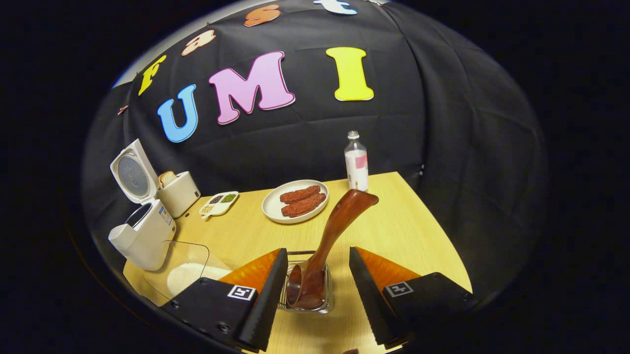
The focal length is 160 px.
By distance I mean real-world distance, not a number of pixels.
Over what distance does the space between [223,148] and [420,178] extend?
98.7 centimetres

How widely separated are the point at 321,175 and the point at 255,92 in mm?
499

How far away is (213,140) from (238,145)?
0.144m

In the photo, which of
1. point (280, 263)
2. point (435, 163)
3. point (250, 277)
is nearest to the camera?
point (250, 277)

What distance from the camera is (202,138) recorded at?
59.3 cm

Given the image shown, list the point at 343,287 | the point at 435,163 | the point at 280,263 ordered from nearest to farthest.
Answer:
1. the point at 280,263
2. the point at 343,287
3. the point at 435,163

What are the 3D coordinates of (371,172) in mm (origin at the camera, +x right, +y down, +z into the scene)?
(251, -42, 682)

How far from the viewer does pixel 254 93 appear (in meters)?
0.509

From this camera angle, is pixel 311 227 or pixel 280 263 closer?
pixel 280 263

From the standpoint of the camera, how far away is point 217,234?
1.242 ft

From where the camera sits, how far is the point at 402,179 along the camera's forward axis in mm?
445

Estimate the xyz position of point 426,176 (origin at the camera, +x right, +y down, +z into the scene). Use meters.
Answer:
(0.552, -0.025, 0.652)

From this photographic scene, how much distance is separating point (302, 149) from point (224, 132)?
0.373 meters

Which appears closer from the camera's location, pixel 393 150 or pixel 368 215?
pixel 368 215

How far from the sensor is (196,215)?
49.6 centimetres

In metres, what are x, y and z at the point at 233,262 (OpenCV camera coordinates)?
(-0.189, 0.211, 0.276)

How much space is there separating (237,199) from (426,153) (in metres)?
0.873

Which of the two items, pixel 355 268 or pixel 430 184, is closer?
pixel 355 268

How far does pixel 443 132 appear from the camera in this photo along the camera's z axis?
49.2 centimetres

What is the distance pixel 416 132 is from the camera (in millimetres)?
587

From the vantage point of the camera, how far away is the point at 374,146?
0.624 m

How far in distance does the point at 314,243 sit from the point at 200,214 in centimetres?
50.7

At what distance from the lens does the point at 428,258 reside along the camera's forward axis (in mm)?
190
